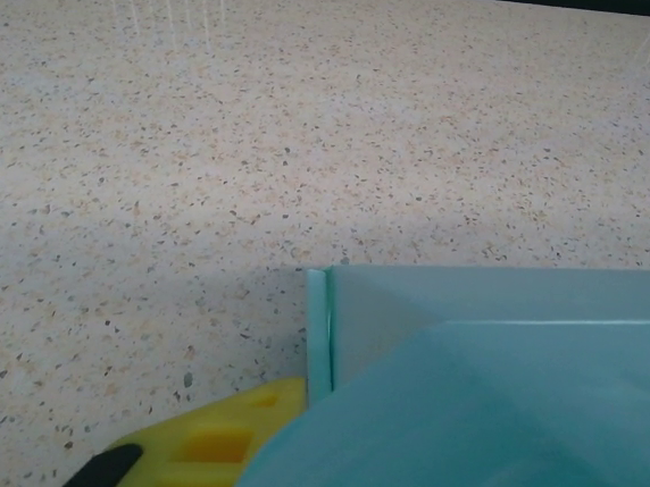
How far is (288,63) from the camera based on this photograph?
32.0 cm

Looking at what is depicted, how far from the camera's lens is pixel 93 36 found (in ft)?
1.032

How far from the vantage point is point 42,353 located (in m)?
0.164

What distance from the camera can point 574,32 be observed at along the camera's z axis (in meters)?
0.422

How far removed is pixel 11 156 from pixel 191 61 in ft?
0.434

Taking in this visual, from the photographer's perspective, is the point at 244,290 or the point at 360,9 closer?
the point at 244,290

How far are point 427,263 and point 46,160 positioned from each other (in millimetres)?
202

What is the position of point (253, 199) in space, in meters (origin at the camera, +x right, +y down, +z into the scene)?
(-0.036, -0.023, 0.228)

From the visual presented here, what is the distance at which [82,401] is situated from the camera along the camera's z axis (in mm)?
155

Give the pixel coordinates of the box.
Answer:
(514, 420)

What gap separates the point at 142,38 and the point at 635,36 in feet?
1.517

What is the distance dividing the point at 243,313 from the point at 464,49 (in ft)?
1.009

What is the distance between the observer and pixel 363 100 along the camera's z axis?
0.981 ft

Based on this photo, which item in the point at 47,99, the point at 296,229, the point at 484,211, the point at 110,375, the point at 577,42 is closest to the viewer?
the point at 110,375

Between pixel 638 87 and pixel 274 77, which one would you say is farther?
pixel 638 87

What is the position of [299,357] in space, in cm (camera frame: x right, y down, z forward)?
(-1.0, 4.5, 17.6)

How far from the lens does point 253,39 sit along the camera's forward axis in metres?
0.339

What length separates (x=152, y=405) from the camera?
157 mm
